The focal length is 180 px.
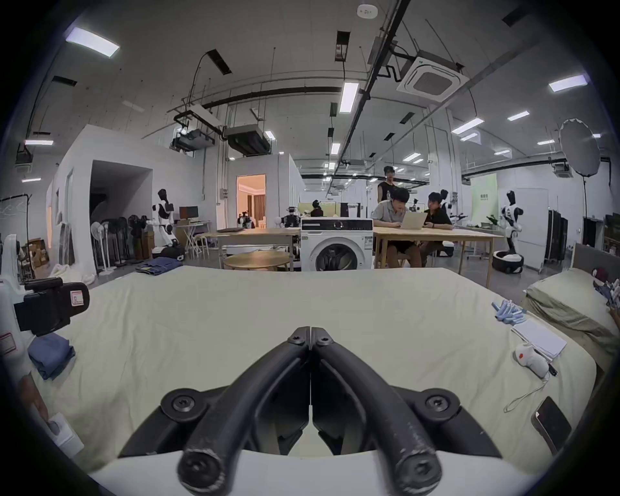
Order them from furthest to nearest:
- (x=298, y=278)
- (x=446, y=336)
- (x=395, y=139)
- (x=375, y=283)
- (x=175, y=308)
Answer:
1. (x=395, y=139)
2. (x=298, y=278)
3. (x=375, y=283)
4. (x=175, y=308)
5. (x=446, y=336)

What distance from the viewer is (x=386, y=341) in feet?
1.285

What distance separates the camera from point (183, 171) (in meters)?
4.598

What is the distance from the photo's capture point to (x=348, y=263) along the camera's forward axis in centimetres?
152.1

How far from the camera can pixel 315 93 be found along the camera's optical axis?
4.862 metres

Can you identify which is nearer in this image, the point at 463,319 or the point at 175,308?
the point at 463,319

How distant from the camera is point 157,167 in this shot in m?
3.505

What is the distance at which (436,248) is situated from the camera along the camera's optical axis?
2116mm

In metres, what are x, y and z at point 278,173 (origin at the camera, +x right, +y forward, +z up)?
(-1.105, 6.052, 2.625)

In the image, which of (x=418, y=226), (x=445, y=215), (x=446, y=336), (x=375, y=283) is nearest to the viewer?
(x=446, y=336)

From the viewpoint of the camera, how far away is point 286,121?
266.97 inches

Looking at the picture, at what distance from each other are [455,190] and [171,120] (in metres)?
9.854

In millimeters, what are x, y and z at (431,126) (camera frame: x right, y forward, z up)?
(4476, 4779, 4464)

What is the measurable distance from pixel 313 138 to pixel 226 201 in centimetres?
552.0

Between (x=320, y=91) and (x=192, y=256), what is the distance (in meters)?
4.688

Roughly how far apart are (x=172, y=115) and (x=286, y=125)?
4934mm

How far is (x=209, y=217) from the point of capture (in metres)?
5.551

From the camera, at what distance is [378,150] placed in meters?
8.393

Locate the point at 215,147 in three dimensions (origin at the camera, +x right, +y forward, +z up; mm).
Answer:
(-3244, 5159, 3466)

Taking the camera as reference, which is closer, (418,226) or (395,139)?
(418,226)

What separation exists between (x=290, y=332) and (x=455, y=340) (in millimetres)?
443

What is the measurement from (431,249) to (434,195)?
2.357 feet

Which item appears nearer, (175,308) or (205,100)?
(175,308)
